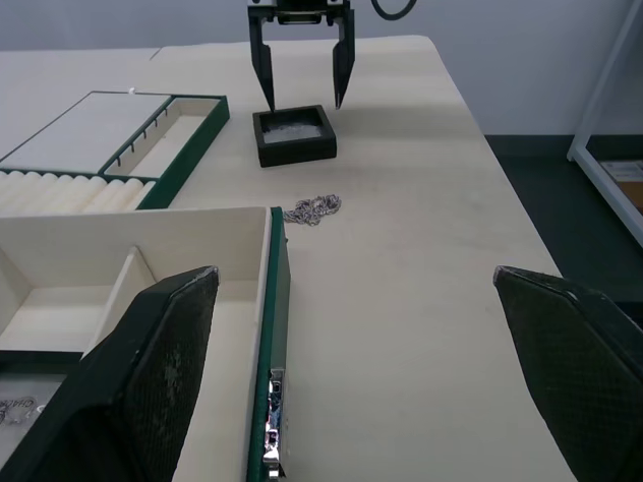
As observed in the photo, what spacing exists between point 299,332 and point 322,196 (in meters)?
0.122

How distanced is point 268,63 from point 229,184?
10.4 centimetres

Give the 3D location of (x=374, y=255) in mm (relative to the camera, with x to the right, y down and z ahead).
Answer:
(34, 10, 256)

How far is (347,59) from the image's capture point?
12.36 inches

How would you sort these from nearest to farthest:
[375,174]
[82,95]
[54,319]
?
1. [54,319]
2. [375,174]
3. [82,95]

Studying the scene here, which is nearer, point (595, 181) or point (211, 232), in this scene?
point (211, 232)

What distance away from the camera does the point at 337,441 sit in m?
0.173

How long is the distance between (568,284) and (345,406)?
0.134 m

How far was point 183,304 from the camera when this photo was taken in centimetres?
7.6

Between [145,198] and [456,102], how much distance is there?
0.318 metres

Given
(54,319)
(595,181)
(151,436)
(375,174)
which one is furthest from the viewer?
(595,181)

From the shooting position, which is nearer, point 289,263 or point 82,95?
point 289,263

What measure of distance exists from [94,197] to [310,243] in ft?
0.536

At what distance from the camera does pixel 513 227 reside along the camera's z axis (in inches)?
10.59

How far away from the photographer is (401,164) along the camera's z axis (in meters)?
0.332

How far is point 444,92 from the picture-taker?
1.418 ft

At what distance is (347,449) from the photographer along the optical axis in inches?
6.72

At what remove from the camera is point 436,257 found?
0.252 metres

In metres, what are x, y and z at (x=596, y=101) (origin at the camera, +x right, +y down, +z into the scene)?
(0.919, -0.467, 1.312)

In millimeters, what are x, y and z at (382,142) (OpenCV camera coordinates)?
(54, -88, 361)

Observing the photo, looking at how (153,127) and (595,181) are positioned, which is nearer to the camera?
(153,127)

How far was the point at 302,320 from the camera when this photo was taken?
8.74 inches

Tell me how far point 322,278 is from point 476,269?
0.310 feet
